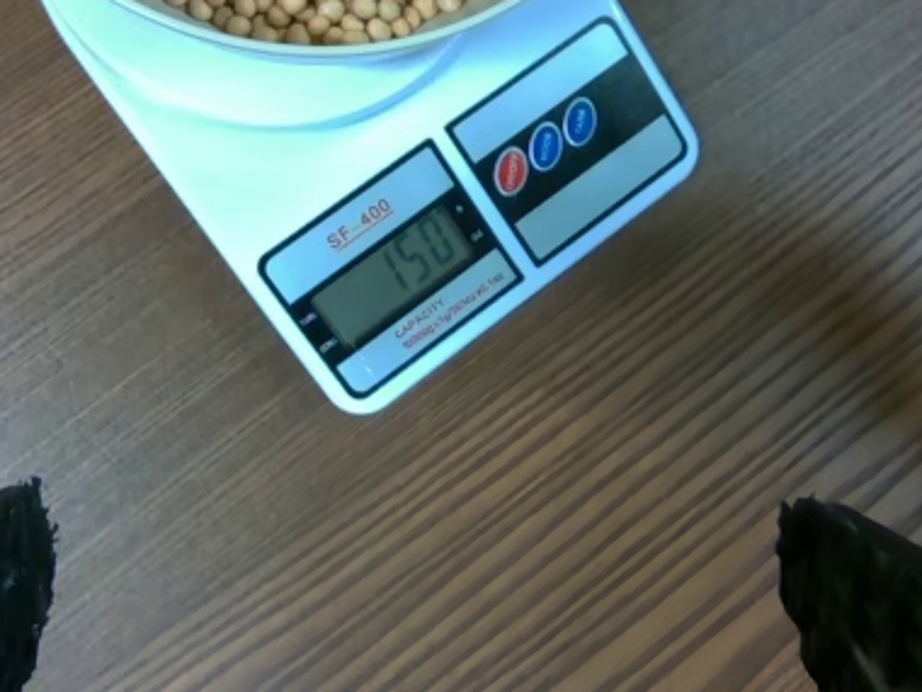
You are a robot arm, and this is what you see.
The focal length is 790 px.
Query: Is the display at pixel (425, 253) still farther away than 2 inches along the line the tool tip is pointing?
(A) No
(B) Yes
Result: B
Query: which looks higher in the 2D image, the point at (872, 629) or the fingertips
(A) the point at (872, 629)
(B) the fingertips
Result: B
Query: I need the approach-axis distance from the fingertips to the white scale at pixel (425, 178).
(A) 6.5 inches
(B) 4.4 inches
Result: A
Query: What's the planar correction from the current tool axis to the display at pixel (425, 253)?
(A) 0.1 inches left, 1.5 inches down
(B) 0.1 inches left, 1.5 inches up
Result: A
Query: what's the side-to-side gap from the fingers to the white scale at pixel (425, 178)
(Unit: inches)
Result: 0.1 inches left
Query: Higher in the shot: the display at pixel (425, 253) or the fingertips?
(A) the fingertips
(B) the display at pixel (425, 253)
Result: B
